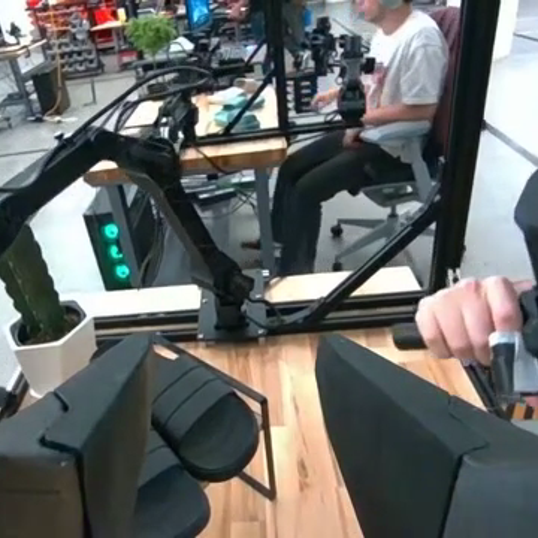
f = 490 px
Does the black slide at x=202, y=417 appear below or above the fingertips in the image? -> The black slide at x=202, y=417 appears below the fingertips in the image.
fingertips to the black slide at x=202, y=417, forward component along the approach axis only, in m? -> Projected onto the approach axis, the distance from the fingertips to the black slide at x=202, y=417 comes to 0.326 meters.
